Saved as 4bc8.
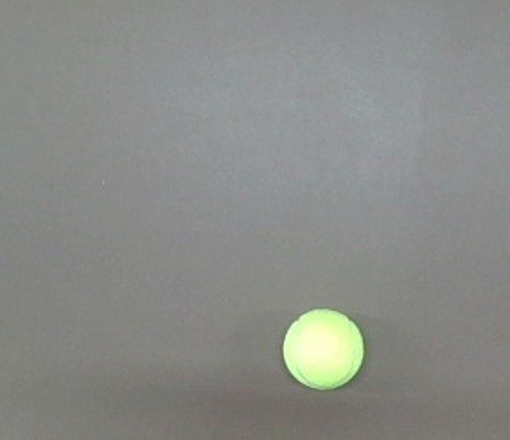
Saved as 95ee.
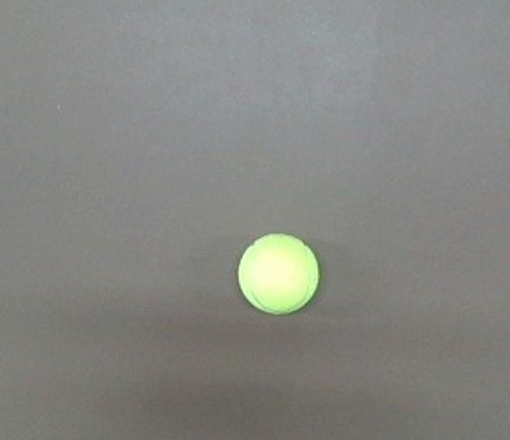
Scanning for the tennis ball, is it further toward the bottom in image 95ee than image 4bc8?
no
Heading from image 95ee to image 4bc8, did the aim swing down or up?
up
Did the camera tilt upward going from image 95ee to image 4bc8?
yes
